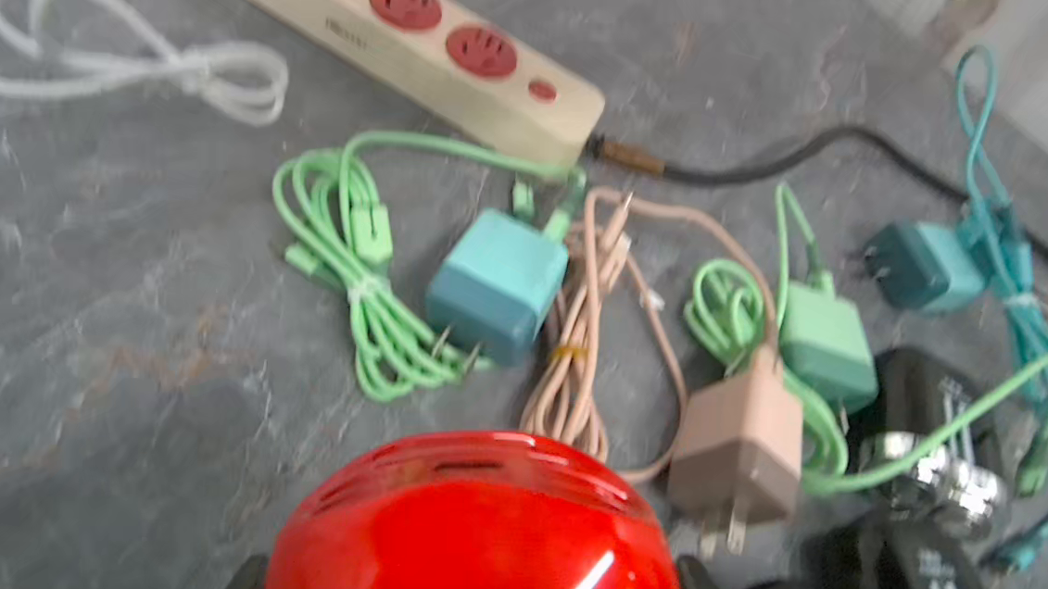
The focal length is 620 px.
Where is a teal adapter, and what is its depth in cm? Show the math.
Pixel: (498, 281)
Endpoints: (466, 347), (523, 223)
Size in pixels = √((523 − 466)² + (347 − 223)²) = 136 px
Physical size ≈ 5.0 cm
Distance from the camera = focal length × physical size / size in pixels = 620 × 5.0 / 136 = 22.8 cm
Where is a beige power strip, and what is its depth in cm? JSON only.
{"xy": [405, 33], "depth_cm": 30.2}
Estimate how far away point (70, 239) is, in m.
0.23
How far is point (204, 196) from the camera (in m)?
0.25
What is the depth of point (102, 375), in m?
0.20
